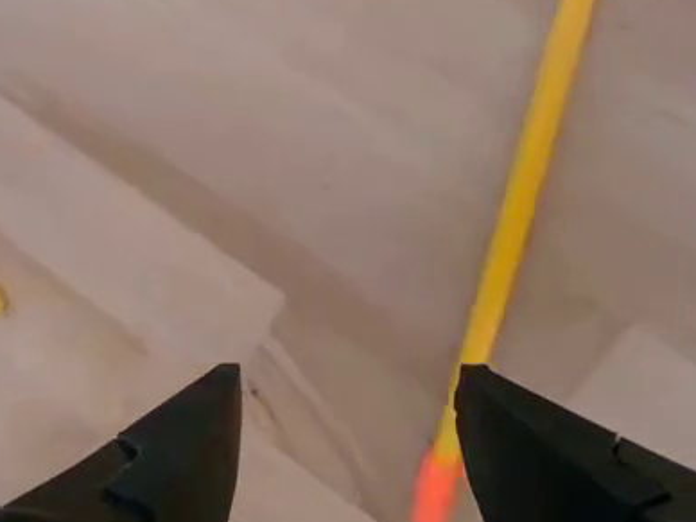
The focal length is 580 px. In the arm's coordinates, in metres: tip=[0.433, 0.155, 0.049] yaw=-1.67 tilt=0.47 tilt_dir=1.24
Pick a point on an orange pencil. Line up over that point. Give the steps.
Orange pencil: pixel (521, 196)
Where the gripper would land: (429, 311)
Error right in the image ≈ 0.021 m
Error up in the image ≈ 0.032 m
Image right, in the arm's axes = (cos(yaw), sin(yaw)) = (cos(-1.67), sin(-1.67)) = (-0.099, -0.995)
Image up, in the arm's axes = (-sin(yaw), cos(yaw)) = (0.995, -0.099)
Move = error right × image right + error up × image up = 0.021 × (-0.099, -0.995) + 0.032 × (0.995, -0.099) = (0.030, -0.024) m
New position = tip + move = (0.433, 0.155) + (0.030, -0.024) = (0.463, 0.131) m
Length of the move = √(0.030² + (-0.024)²) = 0.038 m
Lined up already (within 0.02 m)? 0.038 ≥ 0.02, so no
